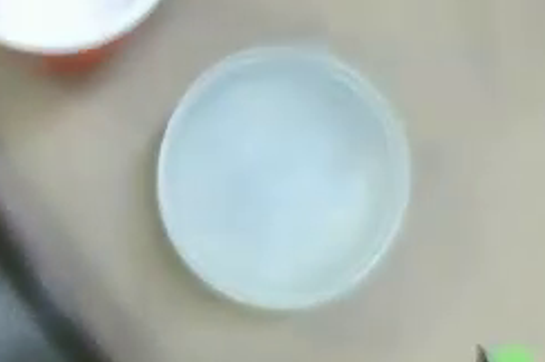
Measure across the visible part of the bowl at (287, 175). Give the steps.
True span ≈ 11.8 cm
Edge pixels: (189, 270), (374, 85)
Span in the image = √((374 - 189)² + (270 - 85)²) = 262 px
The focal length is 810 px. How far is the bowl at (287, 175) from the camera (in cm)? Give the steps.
Depth = focal length · true span / span in the image = 810 · 11.8 / 262 = 36.5 cm
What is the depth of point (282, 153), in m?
0.393
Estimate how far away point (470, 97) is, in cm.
42.4
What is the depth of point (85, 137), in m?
0.386
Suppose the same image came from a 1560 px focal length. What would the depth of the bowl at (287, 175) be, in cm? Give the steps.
Depth = focal length · true span / span in the image = 1560 · 11.8 / 262 = 70.3 cm
